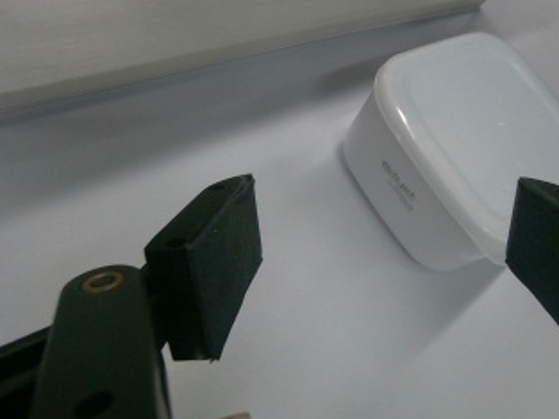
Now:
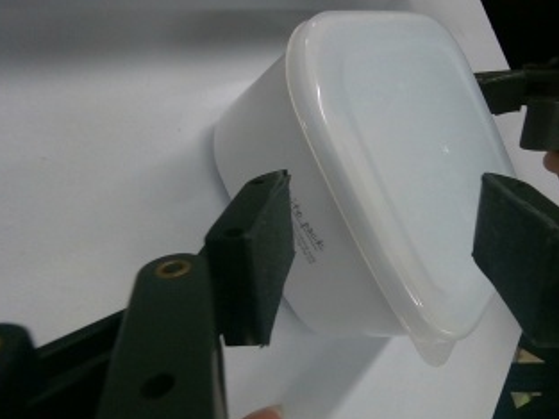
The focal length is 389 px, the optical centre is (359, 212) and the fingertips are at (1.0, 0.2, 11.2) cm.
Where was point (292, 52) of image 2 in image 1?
[377, 85]
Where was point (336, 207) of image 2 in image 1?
[418, 170]
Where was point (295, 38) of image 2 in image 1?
[378, 76]
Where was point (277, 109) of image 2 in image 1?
[374, 119]
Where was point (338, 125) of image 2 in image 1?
[410, 120]
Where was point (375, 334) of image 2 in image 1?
[476, 257]
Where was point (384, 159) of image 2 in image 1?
[447, 136]
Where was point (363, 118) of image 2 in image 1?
[428, 114]
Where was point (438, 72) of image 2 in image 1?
[492, 71]
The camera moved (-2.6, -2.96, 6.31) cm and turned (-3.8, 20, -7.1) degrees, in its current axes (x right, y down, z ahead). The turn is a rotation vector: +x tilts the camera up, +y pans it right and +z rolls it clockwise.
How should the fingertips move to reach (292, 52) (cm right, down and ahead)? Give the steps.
In image 1: (377, 85)
Lens distortion: small
With the camera's turn undone = (377, 85) rotated by (3.8, -20, 7.1) degrees = (255, 45)
Shift in x = 255 − 292 = -37 px
Pixels from centre = 255 − 359 = -104 px
Depth = (focal length × move right − pixels from centre × move ahead) / shift = (389 × (-2.6) − (-104) × 6.31) / (-37) = (-1011.4 − (-656.24)) / (-37) = -355.16 / (-37) = 9.6 cm
Right of the camera = (x − centre x) × depth / focal length = (292 − 359) × 9.6 / 389 = -1.7 cm
Down from the camera = (y − centre y) × depth / focal length = (52 − 212) × 9.6 / 389 = -3.9 cm
From the fingertips = (right, down, depth) − fingertips = (-1.7, -3.9, 9.6) − (1.0, 0.2, 11.2) = (-2.7, -4.1, -1.6) cm
Between the fingers? no
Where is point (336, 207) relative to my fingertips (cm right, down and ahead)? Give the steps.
In image 1: (418, 170)
Lens distortion: small
With the camera's turn undone = (418, 170) rotated by (3.8, -20, 7.1) degrees = (287, 142)
Shift in y = 142 − 207 = -65 px
Pixels from centre = 142 − 212 = -70 px
Depth = (focal length × move down − pixels from centre × move ahead) / shift = (389 × (-2.96) − (-70) × 6.31) / (-65) = (-1151.44 − (-441.7)) / (-65) = -709.74 / (-65) = 10.9 cm
Right of the camera = (x − centre x) × depth / focal length = (336 − 359) × 10.9 / 389 = -0.6 cm
Down from the camera = (y − centre y) × depth / focal length = (207 − 212) × 10.9 / 389 = -0.1 cm
From the fingertips = (right, down, depth) − fingertips = (-0.6, -0.1, 10.9) − (1.0, 0.2, 11.2) = (-1.6, -0.3, -0.3) cm
Between the fingers? yes
